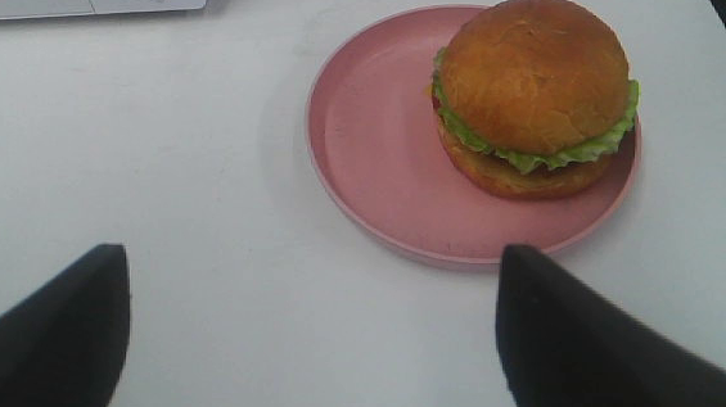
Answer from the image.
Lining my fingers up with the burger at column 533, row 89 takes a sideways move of 120 millimetres right.
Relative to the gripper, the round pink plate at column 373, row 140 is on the right.
